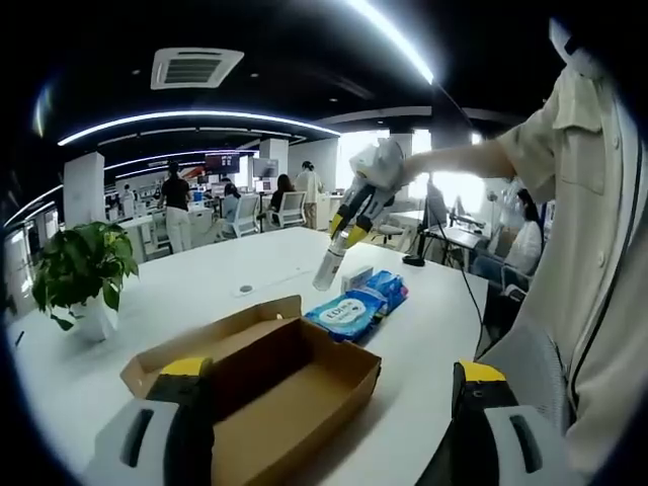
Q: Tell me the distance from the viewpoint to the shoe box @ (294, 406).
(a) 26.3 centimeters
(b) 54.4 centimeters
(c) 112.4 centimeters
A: (a) 26.3 centimeters
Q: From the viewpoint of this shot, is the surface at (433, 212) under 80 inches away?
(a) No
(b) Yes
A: (b) Yes
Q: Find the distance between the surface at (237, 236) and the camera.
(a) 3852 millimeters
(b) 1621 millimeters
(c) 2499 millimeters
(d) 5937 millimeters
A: (c) 2499 millimeters
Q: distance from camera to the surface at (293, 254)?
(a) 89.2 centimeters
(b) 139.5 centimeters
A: (a) 89.2 centimeters
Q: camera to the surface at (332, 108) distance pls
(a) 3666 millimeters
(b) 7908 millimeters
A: (a) 3666 millimeters
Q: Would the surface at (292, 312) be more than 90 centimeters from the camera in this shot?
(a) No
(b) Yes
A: (a) No
